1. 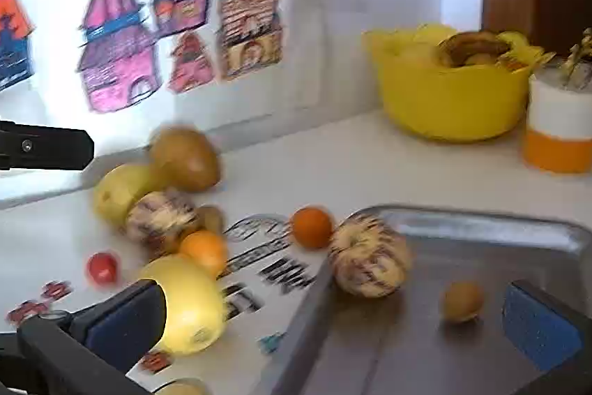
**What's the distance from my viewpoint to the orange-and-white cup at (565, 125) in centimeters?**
44

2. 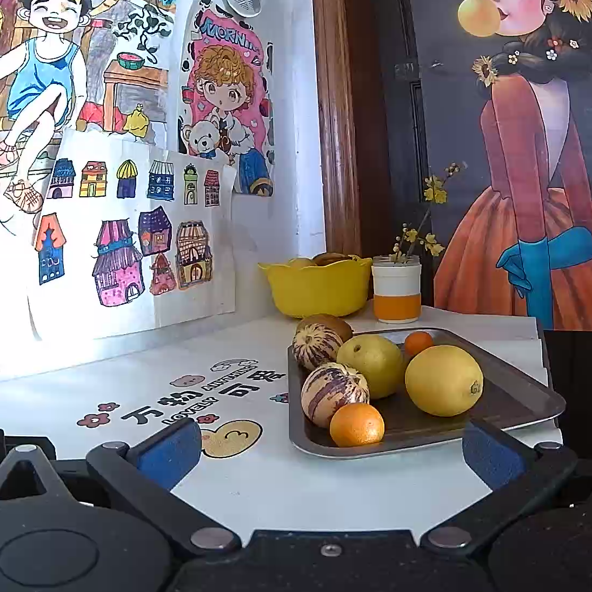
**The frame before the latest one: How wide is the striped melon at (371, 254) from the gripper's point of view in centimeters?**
5

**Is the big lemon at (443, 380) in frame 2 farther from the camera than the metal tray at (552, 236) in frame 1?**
no

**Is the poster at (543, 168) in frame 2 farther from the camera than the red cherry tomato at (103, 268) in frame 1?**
yes

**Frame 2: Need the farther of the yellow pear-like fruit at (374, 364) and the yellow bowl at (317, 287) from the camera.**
yellow bowl

